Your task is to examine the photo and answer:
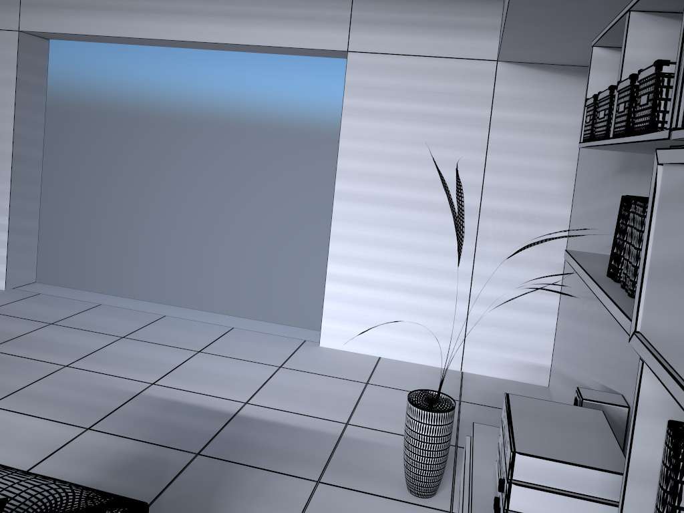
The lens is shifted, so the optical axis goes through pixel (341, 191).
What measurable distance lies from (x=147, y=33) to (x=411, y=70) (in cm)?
212

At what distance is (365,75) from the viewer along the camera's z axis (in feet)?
14.1

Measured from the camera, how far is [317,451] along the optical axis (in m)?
2.97

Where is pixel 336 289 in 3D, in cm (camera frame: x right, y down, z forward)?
(-4, 74, 443)

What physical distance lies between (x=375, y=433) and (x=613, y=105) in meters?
2.22

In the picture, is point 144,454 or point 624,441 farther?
point 144,454

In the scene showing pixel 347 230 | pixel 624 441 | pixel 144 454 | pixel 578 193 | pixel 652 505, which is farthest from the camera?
pixel 347 230

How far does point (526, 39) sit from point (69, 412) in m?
3.18

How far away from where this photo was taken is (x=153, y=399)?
335 cm

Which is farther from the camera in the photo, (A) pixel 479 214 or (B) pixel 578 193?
(A) pixel 479 214

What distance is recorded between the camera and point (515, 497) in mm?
1680

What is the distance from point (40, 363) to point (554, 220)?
3484 millimetres

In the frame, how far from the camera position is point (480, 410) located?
3628mm

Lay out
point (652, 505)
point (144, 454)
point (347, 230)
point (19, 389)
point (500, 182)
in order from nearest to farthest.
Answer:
point (652, 505) < point (144, 454) < point (19, 389) < point (500, 182) < point (347, 230)

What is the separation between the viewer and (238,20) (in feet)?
14.7

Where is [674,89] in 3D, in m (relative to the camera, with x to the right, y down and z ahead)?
(0.68, -0.21, 1.19)

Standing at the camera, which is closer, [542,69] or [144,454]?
[144,454]

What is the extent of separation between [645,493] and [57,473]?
7.82 ft

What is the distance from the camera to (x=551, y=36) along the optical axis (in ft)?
10.3

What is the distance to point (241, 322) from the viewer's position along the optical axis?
16.0 ft

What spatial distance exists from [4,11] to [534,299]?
4.83m

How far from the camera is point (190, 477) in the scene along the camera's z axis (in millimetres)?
2633

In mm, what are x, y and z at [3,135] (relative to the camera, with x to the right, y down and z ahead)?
(-2886, -476, 5022)
